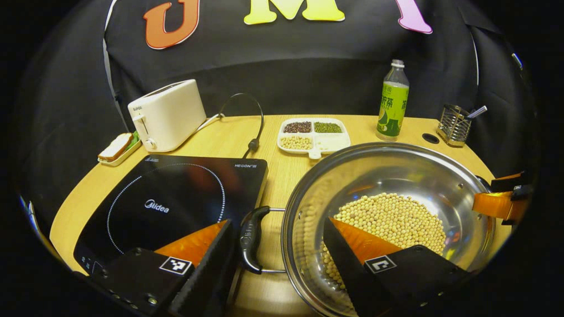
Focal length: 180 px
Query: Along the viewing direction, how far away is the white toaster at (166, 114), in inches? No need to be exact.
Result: Approximately 13 in
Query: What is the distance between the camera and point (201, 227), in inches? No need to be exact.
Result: Approximately 6 in
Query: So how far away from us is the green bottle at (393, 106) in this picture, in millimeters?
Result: Approximately 292 mm
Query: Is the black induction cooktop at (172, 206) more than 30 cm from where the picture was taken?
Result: No
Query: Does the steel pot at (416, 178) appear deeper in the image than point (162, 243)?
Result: Yes
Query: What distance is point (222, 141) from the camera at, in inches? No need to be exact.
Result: Approximately 16 in
